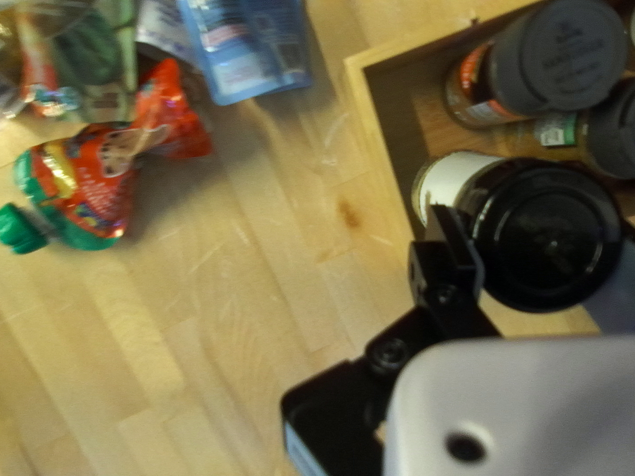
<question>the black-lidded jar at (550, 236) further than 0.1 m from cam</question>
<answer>yes</answer>
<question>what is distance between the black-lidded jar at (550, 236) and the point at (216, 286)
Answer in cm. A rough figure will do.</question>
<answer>22 cm</answer>
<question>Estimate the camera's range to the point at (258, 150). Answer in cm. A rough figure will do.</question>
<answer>29 cm</answer>
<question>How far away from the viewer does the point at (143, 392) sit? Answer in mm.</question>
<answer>319 mm</answer>
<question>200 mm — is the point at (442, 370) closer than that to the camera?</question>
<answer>yes</answer>
